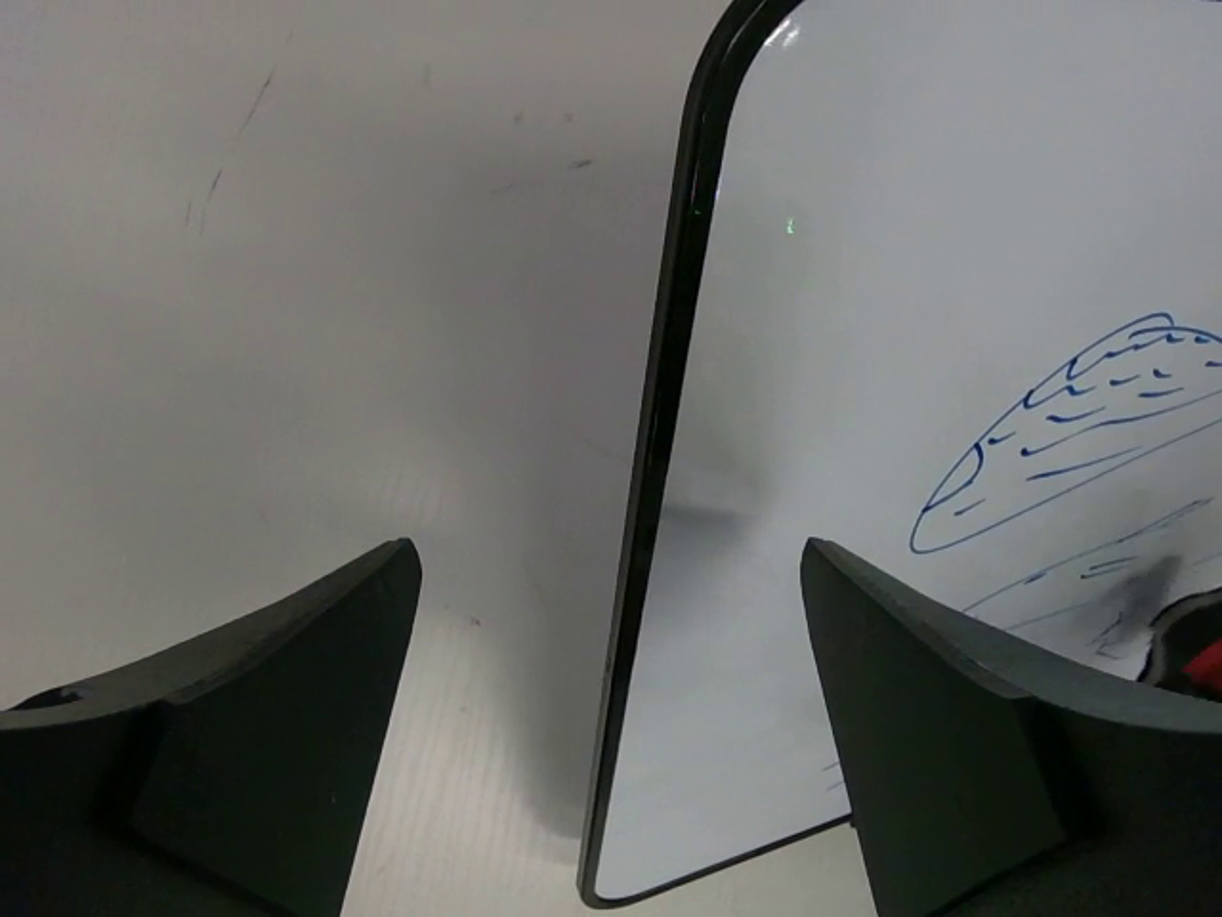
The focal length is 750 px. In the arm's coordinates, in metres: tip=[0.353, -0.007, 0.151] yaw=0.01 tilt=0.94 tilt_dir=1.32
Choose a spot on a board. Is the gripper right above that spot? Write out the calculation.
Board: at (898, 249)
Spot straight below the gripper: (488, 519)
Error right in the picture ≈ 0.044 m
Error up in the picture ≈ 0.057 m
Picture right, in the arm's axes = (cos(yaw), sin(yaw)) = (cos(0.01), sin(0.01)) = (1.000, 0.010)
Picture up, in the arm's axes = (-sin(yaw), cos(yaw)) = (-0.010, 1.000)
Move = error right · picture right + error up · picture up = 0.044 · (1.000, 0.010) + 0.057 · (-0.010, 1.000) = (0.043, 0.057) m
Target = tip + move = (0.353, -0.007) + (0.043, 0.057) = (0.396, 0.050) m
Length of the move = √(0.043² + 0.057²) = 0.071 m
Lined up (within 0.02 m)? 0.071 ≥ 0.02, so no
